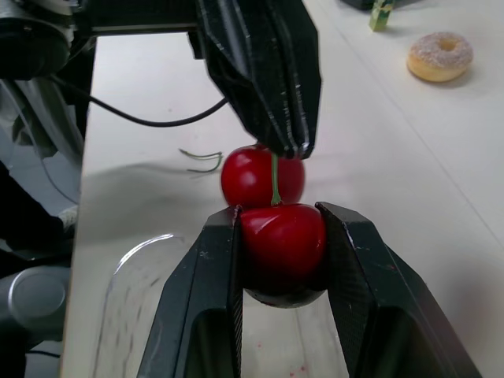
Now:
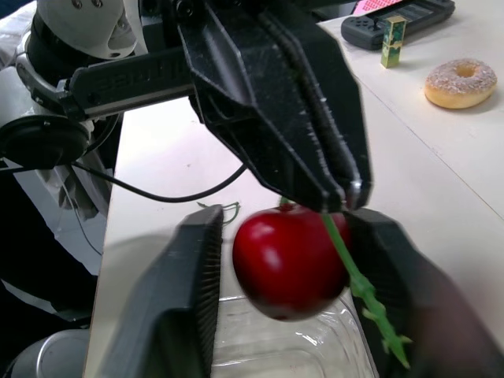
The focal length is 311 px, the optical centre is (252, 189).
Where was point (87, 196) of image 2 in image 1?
[45, 133]
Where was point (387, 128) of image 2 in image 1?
[368, 93]
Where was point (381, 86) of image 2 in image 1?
[367, 49]
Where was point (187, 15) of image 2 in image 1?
moved
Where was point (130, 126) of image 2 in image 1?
[104, 61]
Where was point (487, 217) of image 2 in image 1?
[445, 185]
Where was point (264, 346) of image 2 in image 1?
hidden
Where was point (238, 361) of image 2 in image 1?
hidden
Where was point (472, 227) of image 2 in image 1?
[432, 193]
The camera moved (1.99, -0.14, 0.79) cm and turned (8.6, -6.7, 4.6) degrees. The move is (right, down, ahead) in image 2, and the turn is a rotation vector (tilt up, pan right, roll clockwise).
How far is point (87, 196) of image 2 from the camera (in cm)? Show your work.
Match in image 1: (45, 133)
Lens distortion: small
Without the rotation = (45, 133) rotated by (-8.6, 6.7, -4.6) degrees = (94, 196)
Disparity in x = 94 - 87 = 7 px, too small to triangulate
Estimated depth: about 106.5 cm
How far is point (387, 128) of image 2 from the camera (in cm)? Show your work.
Match in image 1: (368, 93)
Lens distortion: small
Without the rotation = (368, 93) rotated by (-8.6, 6.7, -4.6) degrees = (400, 128)
Disparity in x = 400 - 387 = 13 px
Pixels from centre = 400 - 252 = 148 px
Depth = (focal length * move right - pixels from centre * move ahead) / disparity = (311 * 1.99 - 148 * 0.79) / 13 = (618.89 - 116.92) / 13 = 501.97 / 13 = 38.6 cm
